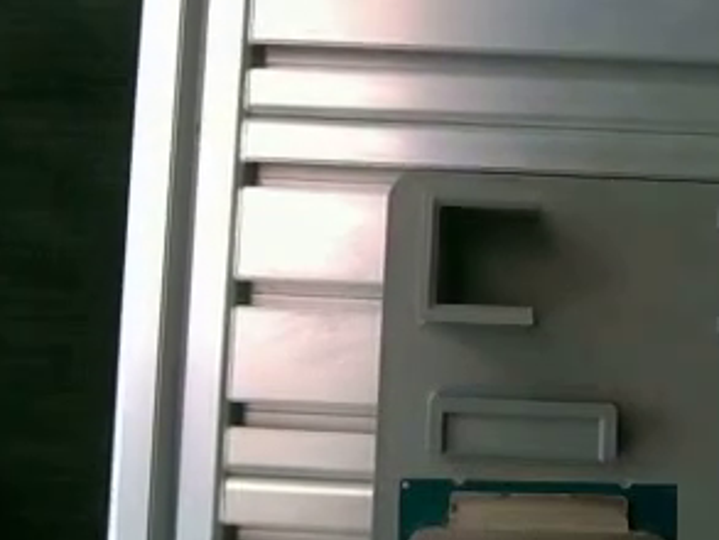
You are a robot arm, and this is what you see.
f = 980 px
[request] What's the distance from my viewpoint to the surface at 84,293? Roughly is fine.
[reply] 1212 mm.
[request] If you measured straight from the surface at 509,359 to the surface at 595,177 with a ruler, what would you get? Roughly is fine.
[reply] 67 mm.
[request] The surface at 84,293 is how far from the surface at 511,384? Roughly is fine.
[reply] 976 mm.
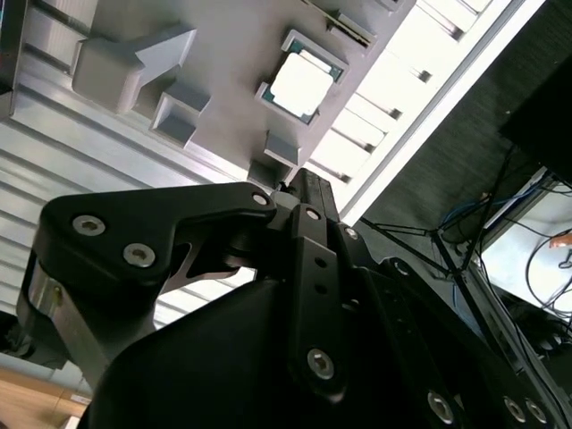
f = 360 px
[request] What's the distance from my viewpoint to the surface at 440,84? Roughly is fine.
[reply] 314 mm.
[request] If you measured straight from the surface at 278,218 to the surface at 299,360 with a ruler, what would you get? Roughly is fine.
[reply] 60 mm.
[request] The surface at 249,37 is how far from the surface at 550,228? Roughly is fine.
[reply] 1355 mm.
